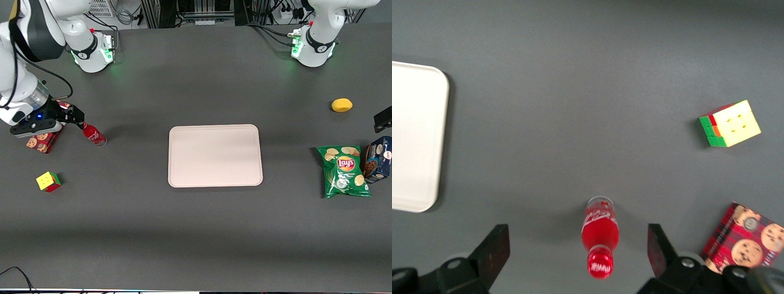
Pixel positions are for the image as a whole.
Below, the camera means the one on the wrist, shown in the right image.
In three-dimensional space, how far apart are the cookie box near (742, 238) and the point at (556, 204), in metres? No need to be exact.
0.32 metres
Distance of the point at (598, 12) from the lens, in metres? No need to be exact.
0.42 metres
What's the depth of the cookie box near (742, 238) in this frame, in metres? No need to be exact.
0.39 metres
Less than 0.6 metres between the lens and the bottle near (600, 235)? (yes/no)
yes
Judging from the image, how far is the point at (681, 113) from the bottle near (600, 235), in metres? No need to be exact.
0.26 metres
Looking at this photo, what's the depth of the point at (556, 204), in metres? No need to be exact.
0.43 metres
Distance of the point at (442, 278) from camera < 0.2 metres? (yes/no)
yes
